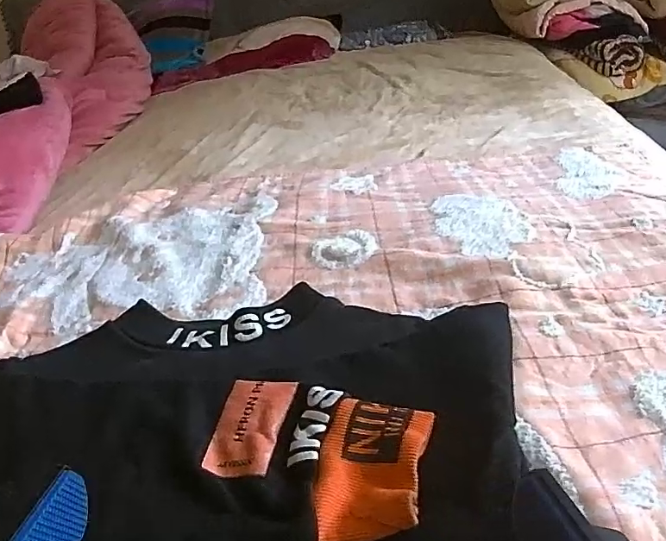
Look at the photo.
### At which pixel can you see the black shirt, and how far away, in inches? (Use 'not visible' if it's out of view.)
[219, 451], 11 in

### How far off is pixel [469, 382] from whoever took this picture? No need to be exact.
11 in

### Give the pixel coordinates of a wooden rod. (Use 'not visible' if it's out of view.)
not visible

